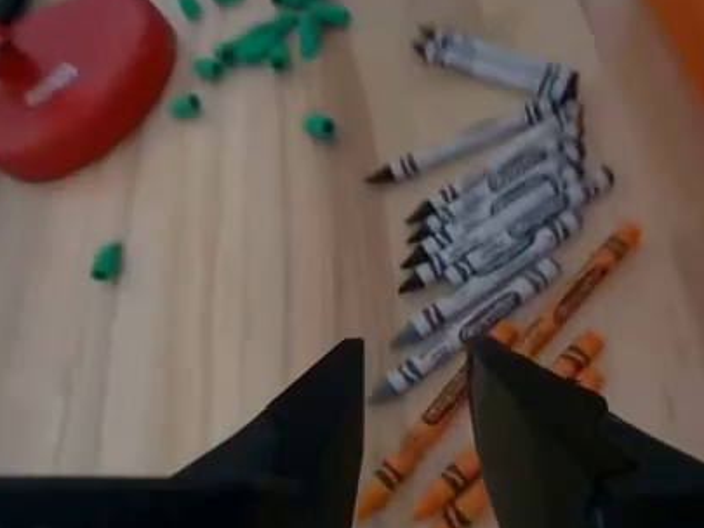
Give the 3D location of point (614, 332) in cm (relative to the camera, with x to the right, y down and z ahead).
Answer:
(9.6, 2.5, 20.1)

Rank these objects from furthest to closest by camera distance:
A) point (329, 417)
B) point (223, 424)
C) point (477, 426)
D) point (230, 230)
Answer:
point (230, 230) > point (223, 424) > point (477, 426) > point (329, 417)

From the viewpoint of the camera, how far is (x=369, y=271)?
0.248 m

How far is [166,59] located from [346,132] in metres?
0.145

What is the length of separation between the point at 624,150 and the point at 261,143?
0.181 metres

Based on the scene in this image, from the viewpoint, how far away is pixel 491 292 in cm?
22.2

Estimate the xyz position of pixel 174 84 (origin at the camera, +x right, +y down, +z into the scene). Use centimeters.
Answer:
(-11.0, -11.2, 35.6)

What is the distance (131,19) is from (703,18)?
1.036 feet

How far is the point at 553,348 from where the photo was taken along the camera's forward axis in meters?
0.206

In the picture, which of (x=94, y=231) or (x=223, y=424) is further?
(x=94, y=231)

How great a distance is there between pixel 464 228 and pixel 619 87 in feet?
0.320

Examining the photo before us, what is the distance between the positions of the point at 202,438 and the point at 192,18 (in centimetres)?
28.1

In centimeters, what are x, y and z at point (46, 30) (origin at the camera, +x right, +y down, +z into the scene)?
(-20.4, -15.6, 38.2)

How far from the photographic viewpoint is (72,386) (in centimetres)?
27.5

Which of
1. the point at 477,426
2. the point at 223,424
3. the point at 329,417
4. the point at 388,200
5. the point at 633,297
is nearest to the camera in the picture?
the point at 329,417

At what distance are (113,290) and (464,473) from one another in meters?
0.200

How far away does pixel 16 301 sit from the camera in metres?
0.316

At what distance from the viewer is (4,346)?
0.303 meters

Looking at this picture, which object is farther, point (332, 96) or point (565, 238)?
point (332, 96)

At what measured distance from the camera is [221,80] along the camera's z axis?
0.343 metres

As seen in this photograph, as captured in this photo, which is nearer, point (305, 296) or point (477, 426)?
point (477, 426)

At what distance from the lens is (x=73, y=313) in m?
0.297

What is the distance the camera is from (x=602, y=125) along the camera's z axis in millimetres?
242
